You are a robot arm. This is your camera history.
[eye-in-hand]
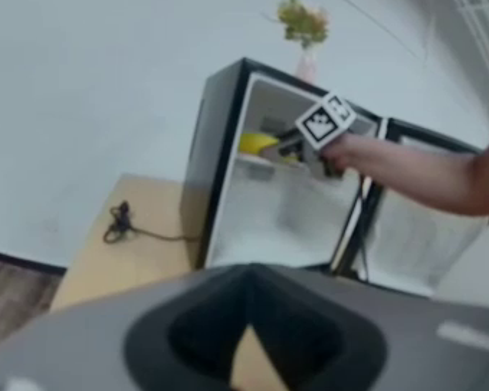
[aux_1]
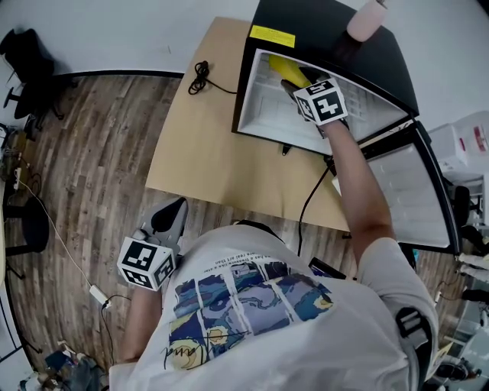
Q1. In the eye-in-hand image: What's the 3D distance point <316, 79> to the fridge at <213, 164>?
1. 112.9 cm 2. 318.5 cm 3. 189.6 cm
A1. 1

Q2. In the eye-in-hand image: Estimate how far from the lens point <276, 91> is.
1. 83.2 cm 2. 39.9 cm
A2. 2

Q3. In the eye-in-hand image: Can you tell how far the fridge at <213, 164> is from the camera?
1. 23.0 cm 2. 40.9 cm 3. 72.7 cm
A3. 2

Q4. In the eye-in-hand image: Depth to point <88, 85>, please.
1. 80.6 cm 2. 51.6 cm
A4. 1

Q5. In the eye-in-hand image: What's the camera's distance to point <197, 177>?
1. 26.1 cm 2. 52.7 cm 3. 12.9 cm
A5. 2

